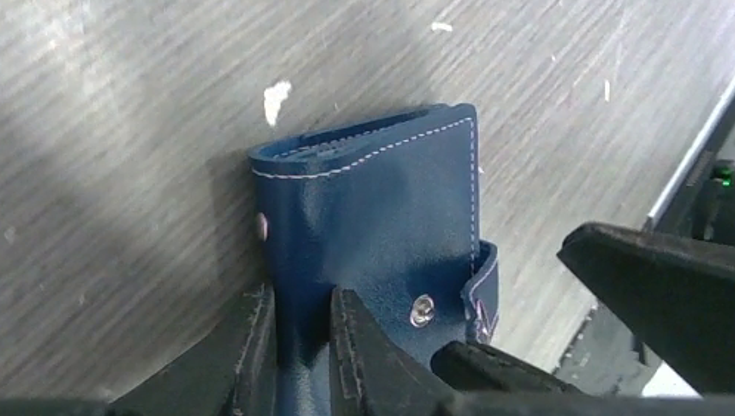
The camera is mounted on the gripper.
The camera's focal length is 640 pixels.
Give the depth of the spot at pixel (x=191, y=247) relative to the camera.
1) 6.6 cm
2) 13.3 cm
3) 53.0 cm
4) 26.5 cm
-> 2
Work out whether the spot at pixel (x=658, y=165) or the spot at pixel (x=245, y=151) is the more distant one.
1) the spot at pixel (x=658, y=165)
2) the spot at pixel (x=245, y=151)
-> 1
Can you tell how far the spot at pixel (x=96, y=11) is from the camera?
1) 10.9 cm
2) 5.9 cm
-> 1
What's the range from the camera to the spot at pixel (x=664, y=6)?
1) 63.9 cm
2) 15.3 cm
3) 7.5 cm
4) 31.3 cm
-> 4
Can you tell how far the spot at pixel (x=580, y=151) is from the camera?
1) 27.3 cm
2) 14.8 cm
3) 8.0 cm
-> 1
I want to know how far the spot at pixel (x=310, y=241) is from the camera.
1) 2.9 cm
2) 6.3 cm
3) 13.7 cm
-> 3
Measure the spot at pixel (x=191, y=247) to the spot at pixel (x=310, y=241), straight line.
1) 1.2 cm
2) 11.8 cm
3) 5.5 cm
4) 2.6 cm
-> 4
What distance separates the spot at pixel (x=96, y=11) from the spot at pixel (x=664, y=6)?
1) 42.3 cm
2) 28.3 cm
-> 2
